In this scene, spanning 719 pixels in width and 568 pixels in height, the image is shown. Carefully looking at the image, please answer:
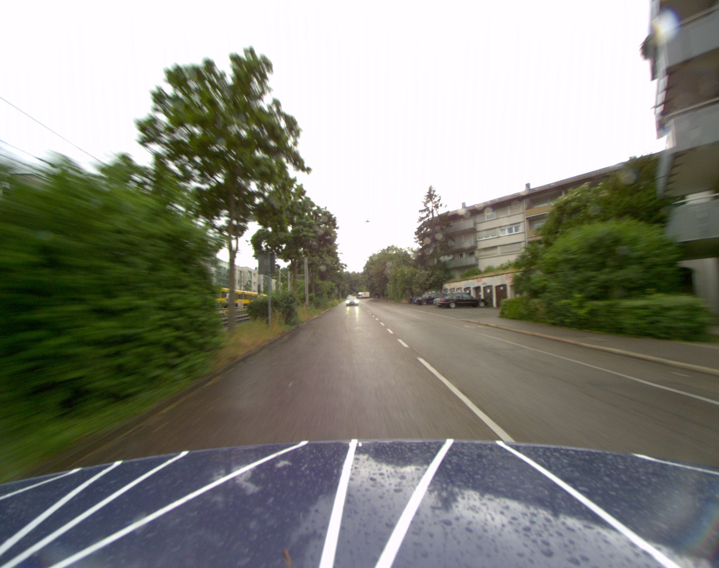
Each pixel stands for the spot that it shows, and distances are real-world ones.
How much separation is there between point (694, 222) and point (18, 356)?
1488 centimetres

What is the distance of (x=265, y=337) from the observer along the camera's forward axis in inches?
356

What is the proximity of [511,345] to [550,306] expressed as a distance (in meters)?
4.25

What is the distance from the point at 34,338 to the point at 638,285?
14072mm

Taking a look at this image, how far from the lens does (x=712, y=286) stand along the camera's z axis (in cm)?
1266

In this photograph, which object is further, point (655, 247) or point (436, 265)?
point (436, 265)

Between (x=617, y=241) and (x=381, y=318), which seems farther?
(x=381, y=318)

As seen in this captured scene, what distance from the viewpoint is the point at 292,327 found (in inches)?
521

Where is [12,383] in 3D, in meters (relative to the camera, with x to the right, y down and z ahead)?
(-3.39, 0.97, 2.66)

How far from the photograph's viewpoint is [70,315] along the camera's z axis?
310 centimetres

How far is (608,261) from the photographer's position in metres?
10.1

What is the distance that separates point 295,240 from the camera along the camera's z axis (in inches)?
670

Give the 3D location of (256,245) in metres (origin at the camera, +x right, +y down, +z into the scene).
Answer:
(-6.36, -2.32, 17.56)

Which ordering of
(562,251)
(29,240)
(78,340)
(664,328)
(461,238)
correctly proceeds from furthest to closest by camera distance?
(461,238) > (562,251) > (664,328) > (78,340) > (29,240)

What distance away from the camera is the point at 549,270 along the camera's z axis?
41.6ft

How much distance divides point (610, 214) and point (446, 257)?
97.4 ft

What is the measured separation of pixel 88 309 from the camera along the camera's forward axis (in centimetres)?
323

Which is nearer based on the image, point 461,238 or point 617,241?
point 617,241

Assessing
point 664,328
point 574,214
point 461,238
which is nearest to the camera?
point 664,328

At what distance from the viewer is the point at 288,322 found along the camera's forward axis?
43.9 feet

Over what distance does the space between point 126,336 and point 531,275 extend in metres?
15.7

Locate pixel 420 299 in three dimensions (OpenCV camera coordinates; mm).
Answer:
(8082, 2089, 37591)

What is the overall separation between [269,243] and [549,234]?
76.8 feet
